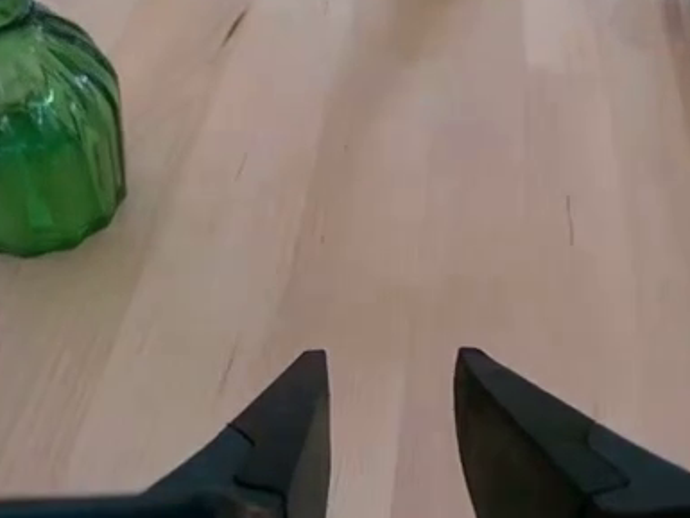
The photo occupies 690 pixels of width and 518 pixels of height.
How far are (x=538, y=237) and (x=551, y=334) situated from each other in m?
0.045

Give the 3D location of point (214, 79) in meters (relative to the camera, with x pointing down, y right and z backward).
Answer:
(-0.075, -0.055, -0.249)

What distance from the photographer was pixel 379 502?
17.2 centimetres

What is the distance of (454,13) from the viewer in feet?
1.048

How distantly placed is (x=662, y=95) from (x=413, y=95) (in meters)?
0.150

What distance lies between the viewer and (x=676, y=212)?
0.275 metres

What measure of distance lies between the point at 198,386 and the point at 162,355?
0.59 inches

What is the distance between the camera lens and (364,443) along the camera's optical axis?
18.0 centimetres

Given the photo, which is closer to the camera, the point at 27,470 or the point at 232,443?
the point at 232,443

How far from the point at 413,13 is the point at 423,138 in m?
0.089

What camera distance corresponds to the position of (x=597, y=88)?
1.028 ft

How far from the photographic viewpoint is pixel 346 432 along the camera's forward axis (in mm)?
181

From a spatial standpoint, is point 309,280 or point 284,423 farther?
point 309,280

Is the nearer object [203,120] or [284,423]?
[284,423]

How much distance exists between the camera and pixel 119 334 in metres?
0.180

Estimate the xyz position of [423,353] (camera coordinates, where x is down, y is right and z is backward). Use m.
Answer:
(0.033, 0.027, -0.203)

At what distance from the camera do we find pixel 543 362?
213 mm

